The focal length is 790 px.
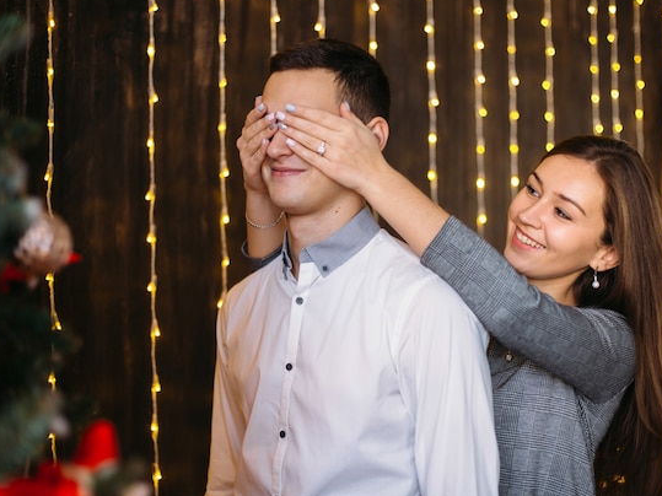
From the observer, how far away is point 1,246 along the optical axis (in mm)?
624

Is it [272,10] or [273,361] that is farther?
[272,10]

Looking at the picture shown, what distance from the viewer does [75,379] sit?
9.43 feet

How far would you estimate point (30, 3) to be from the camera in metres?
2.90

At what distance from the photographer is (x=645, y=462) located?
180cm

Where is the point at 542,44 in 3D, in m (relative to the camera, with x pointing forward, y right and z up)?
(3.39, 0.91, 0.87)

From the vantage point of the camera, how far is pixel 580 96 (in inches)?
136

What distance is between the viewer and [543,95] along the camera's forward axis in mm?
3397

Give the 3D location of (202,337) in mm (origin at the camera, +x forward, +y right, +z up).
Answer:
(2954, -482, -333)

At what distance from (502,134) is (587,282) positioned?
4.96 ft

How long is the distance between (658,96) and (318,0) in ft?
5.28

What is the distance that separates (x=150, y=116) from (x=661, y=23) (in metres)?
2.31

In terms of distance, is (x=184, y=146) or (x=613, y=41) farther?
(x=613, y=41)

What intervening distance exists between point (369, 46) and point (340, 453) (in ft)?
6.88

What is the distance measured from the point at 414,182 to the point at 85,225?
1.29m

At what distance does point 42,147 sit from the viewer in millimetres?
2870

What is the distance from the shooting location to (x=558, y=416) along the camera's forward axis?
1.65 metres

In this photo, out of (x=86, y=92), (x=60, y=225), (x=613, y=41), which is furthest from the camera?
(x=613, y=41)

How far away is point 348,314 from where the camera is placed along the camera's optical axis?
57.6 inches

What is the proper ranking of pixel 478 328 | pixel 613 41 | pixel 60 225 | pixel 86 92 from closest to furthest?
pixel 60 225
pixel 478 328
pixel 86 92
pixel 613 41

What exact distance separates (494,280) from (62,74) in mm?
2049

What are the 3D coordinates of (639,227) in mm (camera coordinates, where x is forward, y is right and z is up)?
(1770, 691, 45)

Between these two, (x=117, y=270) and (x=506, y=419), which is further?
(x=117, y=270)
